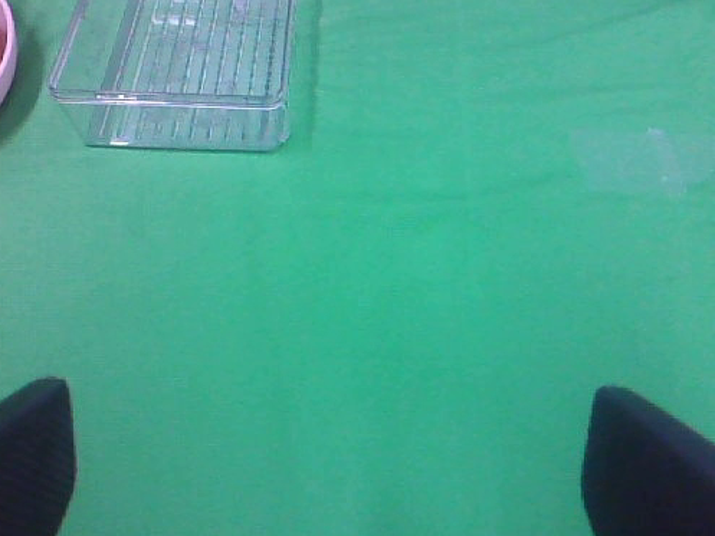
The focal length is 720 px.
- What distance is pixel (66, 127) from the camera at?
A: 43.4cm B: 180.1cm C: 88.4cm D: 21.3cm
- A
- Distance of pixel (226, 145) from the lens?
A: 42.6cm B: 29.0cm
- A
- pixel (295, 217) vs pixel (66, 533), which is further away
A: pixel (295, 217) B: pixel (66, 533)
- A
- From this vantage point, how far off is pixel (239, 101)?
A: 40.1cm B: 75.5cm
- A
